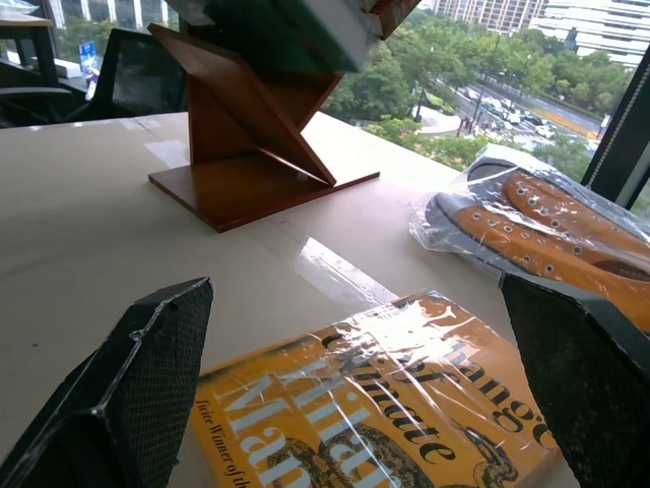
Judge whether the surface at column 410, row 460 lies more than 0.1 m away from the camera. yes
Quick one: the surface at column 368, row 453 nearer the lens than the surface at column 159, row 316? no
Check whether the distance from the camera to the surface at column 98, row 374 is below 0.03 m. no
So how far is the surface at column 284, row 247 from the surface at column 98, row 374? 0.328 m
